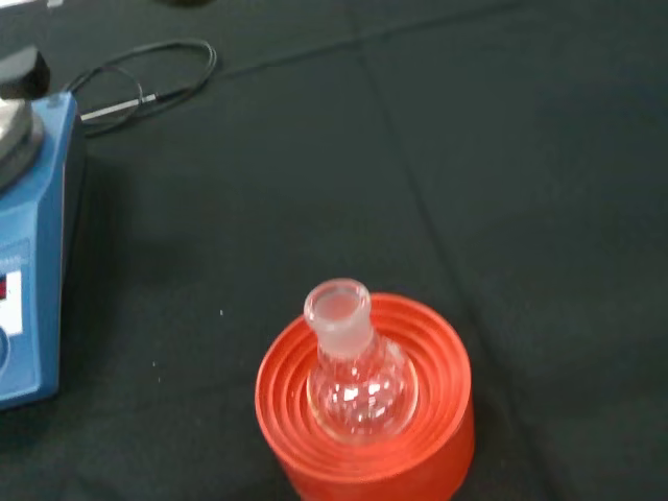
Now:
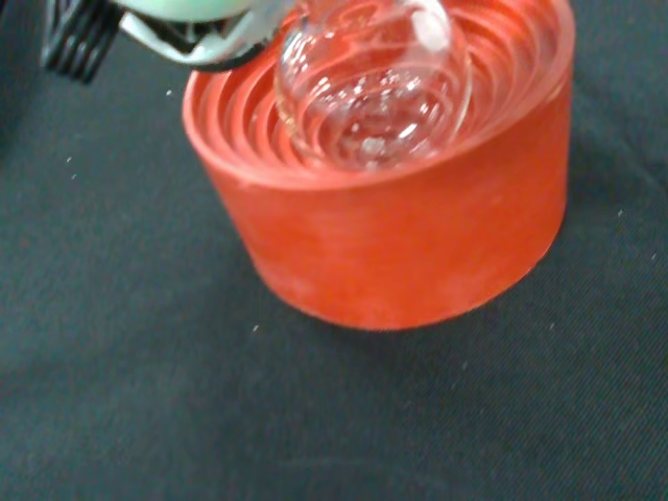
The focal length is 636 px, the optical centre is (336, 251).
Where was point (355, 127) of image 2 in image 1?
[353, 418]
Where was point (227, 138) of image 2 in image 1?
[277, 416]
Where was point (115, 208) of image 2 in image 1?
[191, 414]
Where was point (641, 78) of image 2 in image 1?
[527, 351]
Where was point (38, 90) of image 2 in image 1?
[121, 294]
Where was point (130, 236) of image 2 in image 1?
[204, 440]
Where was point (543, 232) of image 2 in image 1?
[458, 477]
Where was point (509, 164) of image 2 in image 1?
[435, 464]
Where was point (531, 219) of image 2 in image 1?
[450, 477]
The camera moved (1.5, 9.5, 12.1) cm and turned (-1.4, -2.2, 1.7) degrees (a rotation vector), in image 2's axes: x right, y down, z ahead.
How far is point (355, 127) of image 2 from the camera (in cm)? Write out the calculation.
Match in image 1: (353, 418)
Lens distortion: small
Without the rotation = (353, 418) rotated by (1.4, 2.2, -1.7) degrees = (382, 401)
Shift in y = 401 - 127 = 274 px
Pixels from centre = 401 - 251 = 150 px
Depth = (focal length × move down - pixels from centre × move ahead) / shift = (636 × 9.5 - 150 × 12.1) / 274 = (6042 - 1815) / 274 = 4227 / 274 = 15.4 cm
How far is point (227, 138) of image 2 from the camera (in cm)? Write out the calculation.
Match in image 1: (277, 416)
Lens distortion: small
Without the rotation = (277, 416) rotated by (1.4, 2.2, -1.7) degrees = (306, 400)
Shift in y = 400 - 138 = 262 px
Pixels from centre = 400 - 251 = 149 px
Depth = (focal length × move down - pixels from centre × move ahead) / shift = (636 × 9.5 - 149 × 12.1) / 262 = (6042 - 1802.9) / 262 = 4239.1 / 262 = 16.2 cm
